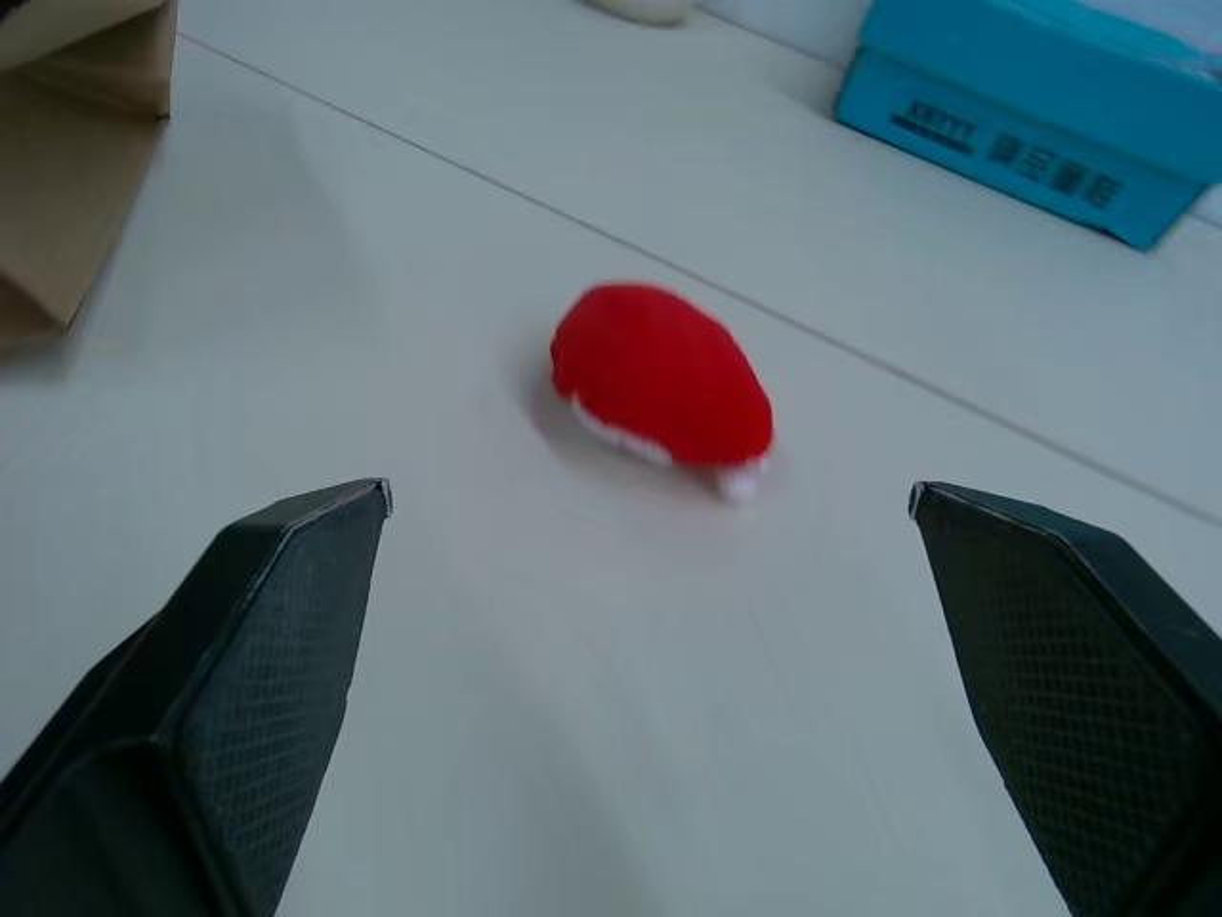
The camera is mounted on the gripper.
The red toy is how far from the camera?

8.0 inches

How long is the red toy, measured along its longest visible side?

2.7 inches

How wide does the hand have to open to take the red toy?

1.8 inches

